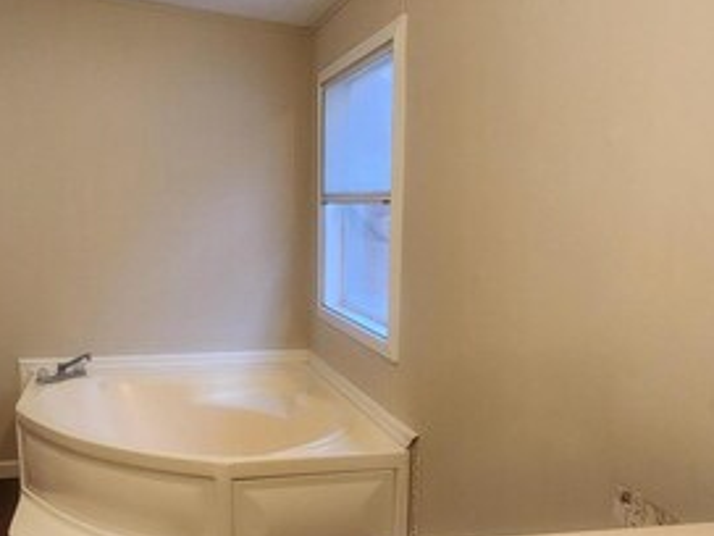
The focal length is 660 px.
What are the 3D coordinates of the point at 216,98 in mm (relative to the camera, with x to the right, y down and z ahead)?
(-715, -809, 3174)

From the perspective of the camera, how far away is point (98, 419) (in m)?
2.70

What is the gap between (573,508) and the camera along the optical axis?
59.5 inches

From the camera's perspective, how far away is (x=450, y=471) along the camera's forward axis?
200cm

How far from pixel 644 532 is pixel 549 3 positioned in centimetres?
112

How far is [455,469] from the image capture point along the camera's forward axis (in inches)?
77.6

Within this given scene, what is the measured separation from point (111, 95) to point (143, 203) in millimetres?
523

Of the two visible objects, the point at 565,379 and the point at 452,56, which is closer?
the point at 565,379

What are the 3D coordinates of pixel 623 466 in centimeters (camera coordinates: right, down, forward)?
(49, 39, 139)

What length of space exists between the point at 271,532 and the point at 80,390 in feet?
4.08

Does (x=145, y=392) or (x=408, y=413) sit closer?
(x=408, y=413)

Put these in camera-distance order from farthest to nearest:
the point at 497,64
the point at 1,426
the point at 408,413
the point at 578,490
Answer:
the point at 1,426
the point at 408,413
the point at 497,64
the point at 578,490

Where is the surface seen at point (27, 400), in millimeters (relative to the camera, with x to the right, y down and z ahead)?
(-1401, 563, 2514)

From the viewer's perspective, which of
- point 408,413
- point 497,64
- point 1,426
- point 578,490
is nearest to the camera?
point 578,490

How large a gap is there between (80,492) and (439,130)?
5.71 ft

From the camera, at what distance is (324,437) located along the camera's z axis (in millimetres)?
2467

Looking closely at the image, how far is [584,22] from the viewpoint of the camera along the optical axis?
1522 mm

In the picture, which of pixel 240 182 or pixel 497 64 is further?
pixel 240 182

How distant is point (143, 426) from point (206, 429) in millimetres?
294

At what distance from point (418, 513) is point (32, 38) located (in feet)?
8.56

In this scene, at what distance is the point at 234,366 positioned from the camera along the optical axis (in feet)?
10.8

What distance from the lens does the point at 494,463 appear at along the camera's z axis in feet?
5.88

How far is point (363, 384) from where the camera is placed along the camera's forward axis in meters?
2.66
